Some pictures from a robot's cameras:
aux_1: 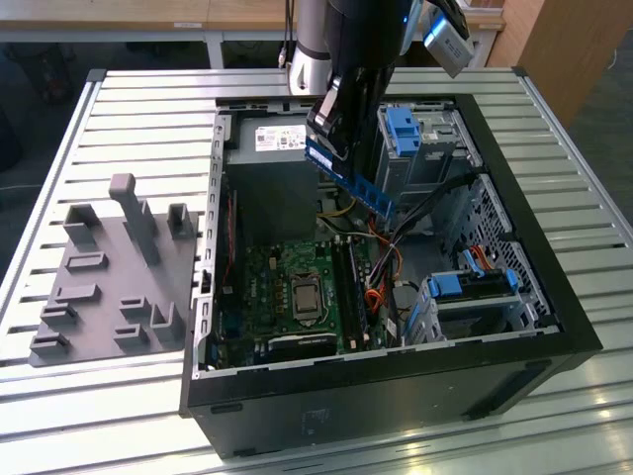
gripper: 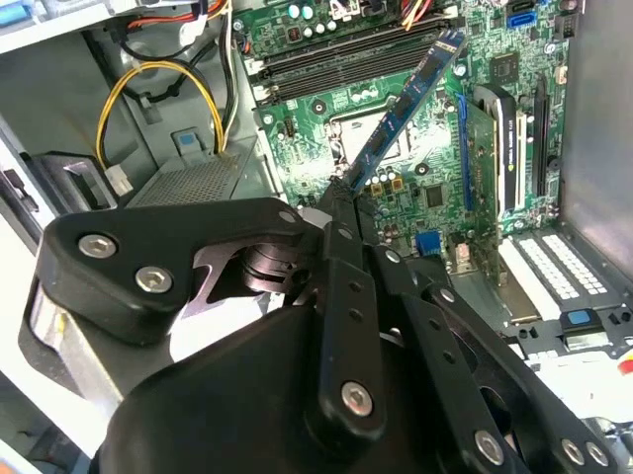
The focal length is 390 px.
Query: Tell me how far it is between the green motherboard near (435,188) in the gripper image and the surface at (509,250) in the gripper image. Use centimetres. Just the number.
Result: 9.2
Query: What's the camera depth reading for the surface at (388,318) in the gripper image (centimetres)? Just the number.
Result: 10.0
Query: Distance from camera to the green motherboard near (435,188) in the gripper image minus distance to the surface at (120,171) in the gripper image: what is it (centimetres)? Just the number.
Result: 7.4
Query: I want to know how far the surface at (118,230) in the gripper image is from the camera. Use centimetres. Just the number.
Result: 8.0
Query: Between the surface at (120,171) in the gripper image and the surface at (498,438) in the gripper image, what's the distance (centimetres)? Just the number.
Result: 28.5
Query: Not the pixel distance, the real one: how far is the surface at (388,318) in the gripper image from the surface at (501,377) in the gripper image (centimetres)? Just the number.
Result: 3.0
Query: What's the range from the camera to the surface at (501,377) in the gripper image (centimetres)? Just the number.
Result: 9.3
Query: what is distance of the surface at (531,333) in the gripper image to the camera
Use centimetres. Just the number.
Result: 27.9
